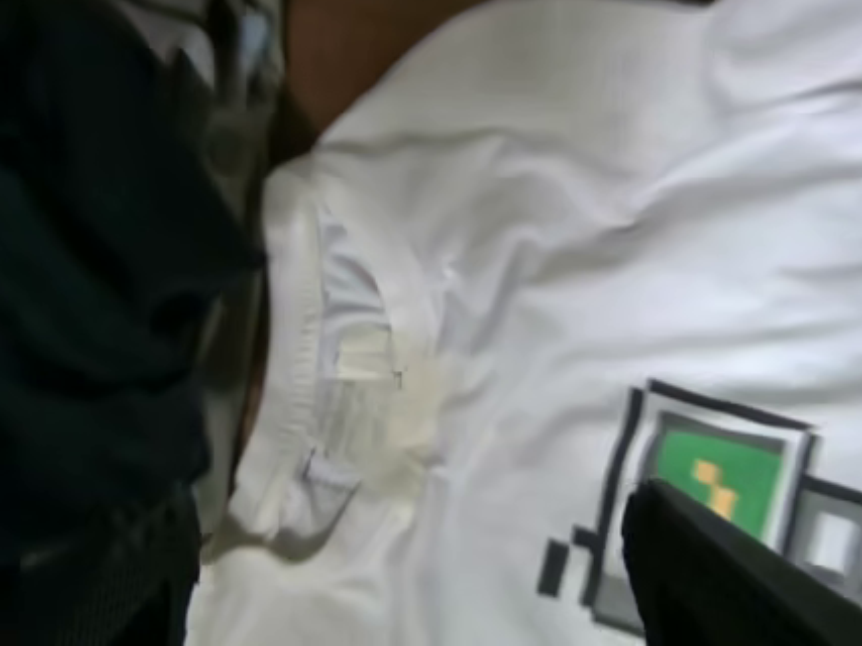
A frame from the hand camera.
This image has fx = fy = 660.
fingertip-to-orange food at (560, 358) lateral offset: not visible
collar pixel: (338, 354)
